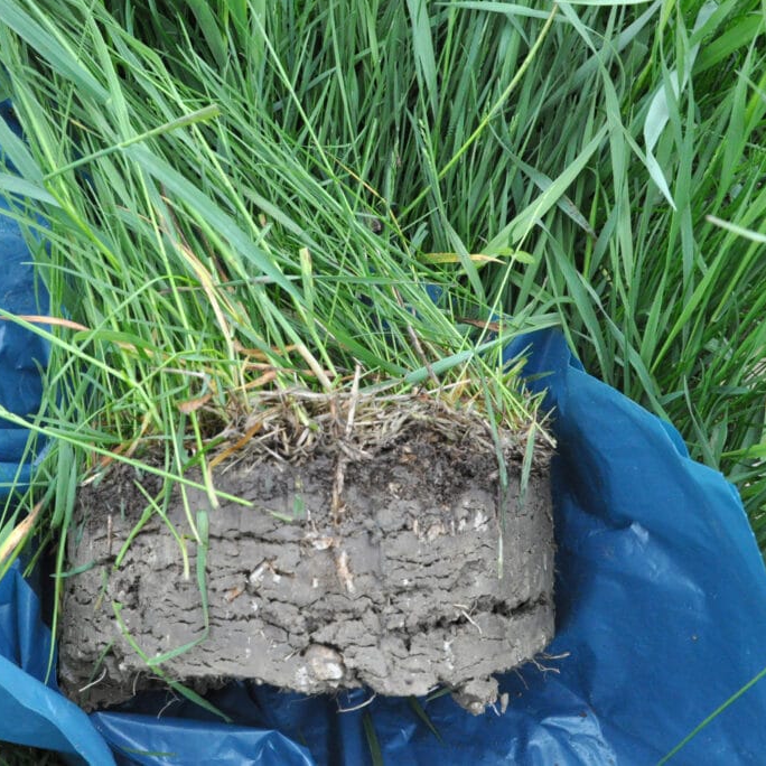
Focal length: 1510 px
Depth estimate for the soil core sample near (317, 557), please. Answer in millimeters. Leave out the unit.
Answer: 575
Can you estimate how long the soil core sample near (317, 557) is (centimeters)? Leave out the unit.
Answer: 19.0
